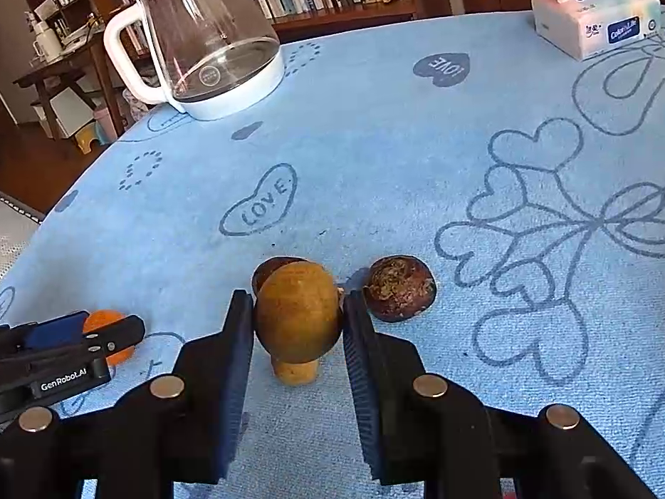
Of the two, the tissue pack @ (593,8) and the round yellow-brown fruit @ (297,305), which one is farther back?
Looks like the tissue pack.
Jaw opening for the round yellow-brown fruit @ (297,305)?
It's about 2.2 centimeters across.
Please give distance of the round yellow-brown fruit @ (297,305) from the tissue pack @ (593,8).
roughly 41.0 centimeters
